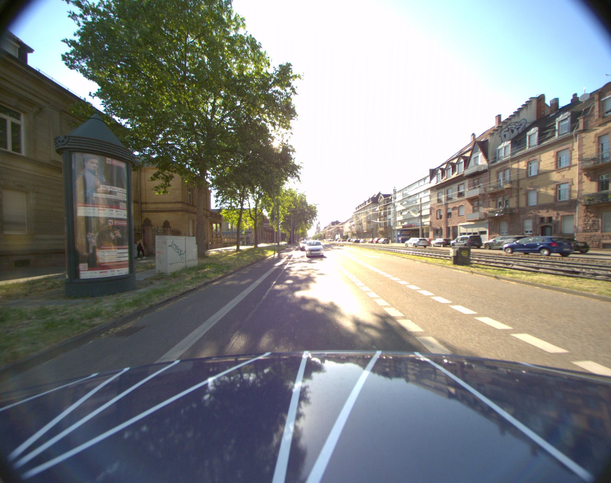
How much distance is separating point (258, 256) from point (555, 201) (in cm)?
3164

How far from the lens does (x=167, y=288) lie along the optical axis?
705 cm

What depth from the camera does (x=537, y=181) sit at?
967 inches

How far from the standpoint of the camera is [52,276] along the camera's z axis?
928 centimetres

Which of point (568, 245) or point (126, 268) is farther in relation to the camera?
point (568, 245)

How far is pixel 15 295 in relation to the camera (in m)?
6.17

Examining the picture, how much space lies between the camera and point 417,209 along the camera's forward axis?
167 feet

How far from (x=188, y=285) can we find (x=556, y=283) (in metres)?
12.0

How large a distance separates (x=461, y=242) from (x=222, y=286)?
32.9 metres

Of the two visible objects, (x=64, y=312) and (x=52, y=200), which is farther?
(x=52, y=200)

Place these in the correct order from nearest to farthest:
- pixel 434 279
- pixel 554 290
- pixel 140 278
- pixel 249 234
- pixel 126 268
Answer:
1. pixel 554 290
2. pixel 126 268
3. pixel 434 279
4. pixel 140 278
5. pixel 249 234

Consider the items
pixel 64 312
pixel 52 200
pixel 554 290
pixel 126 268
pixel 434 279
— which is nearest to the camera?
pixel 64 312

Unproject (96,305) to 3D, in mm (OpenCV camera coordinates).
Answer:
(-5422, 1574, 5542)

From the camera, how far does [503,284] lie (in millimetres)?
6843

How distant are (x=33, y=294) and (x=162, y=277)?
3.34m

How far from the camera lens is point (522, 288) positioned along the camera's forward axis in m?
6.17

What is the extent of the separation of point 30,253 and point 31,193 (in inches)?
118

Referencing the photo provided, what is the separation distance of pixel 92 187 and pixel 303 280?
7.14 meters

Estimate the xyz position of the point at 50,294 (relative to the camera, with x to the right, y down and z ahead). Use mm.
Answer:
(-7880, 1564, 6593)

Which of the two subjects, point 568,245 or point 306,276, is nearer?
point 306,276

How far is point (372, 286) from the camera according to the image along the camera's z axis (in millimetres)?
7427

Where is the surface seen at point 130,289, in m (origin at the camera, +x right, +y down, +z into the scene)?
(-5.50, 1.42, 6.70)

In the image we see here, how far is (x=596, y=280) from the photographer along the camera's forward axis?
8089 millimetres
